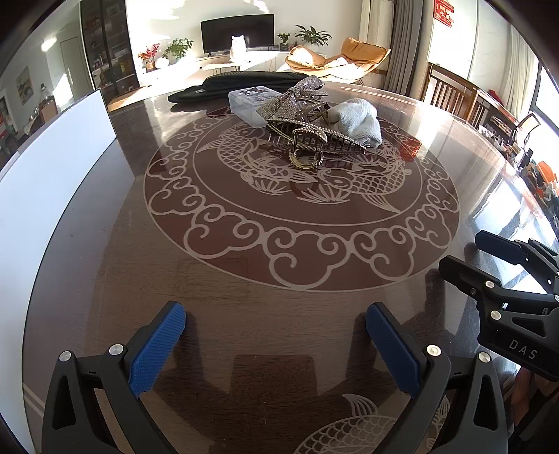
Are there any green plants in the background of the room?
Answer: Yes, there are
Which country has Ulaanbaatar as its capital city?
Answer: Mongolia
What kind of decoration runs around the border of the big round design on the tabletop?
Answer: The border is decorated with pale, curling swirls that look like scrolls or clouds.
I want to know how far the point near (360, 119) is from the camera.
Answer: Approx. 20.0 cm.
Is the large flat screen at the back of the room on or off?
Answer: It looks off
